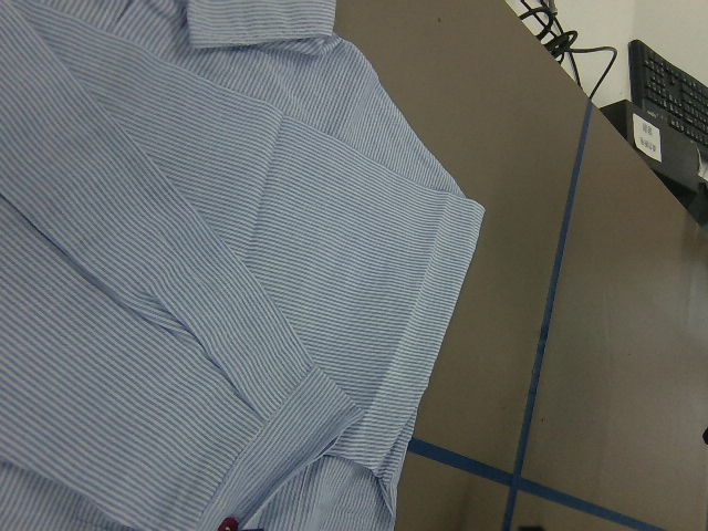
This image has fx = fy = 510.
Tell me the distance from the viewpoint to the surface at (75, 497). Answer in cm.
about 23.5 cm
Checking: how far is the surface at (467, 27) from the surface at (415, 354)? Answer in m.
about 0.286 m
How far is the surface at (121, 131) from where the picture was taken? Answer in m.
about 0.259 m
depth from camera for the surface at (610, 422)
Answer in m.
about 0.523 m
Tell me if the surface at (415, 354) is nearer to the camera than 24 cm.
no
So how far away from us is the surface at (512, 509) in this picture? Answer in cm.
about 42.0 cm
